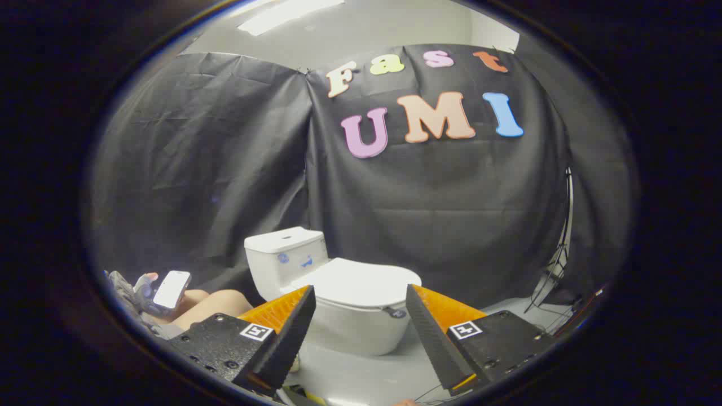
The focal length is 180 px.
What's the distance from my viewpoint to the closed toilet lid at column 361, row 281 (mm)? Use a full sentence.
The range from the camera to the closed toilet lid at column 361, row 281 is 644 millimeters.
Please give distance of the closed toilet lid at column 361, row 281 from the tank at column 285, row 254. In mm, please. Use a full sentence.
The Euclidean distance from the closed toilet lid at column 361, row 281 to the tank at column 285, row 254 measures 319 millimeters.
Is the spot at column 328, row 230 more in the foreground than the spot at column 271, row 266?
no
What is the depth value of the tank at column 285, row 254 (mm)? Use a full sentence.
The range from the camera to the tank at column 285, row 254 is 638 millimeters.
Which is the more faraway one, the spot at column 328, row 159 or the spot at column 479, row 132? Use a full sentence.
Of the two, the spot at column 328, row 159 and the spot at column 479, row 132, the farther is the spot at column 328, row 159.
